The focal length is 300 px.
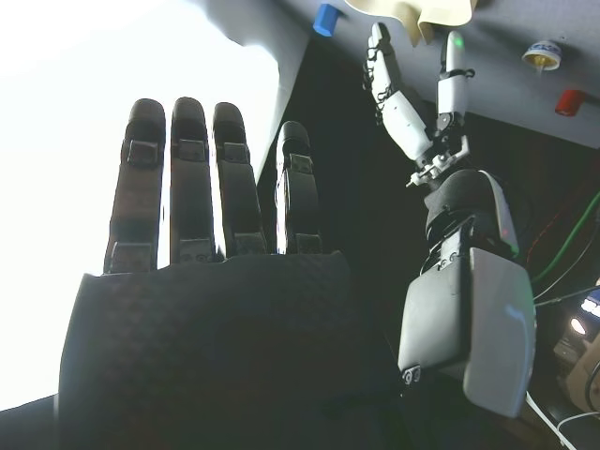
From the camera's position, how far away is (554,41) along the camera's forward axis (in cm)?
36.0

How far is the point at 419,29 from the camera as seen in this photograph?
43.2 cm

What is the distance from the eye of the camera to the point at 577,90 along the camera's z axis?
437 millimetres

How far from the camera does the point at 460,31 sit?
42.7 centimetres

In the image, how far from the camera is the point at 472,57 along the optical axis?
48.2 centimetres

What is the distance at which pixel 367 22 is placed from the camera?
0.515 m

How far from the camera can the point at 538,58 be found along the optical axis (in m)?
0.375
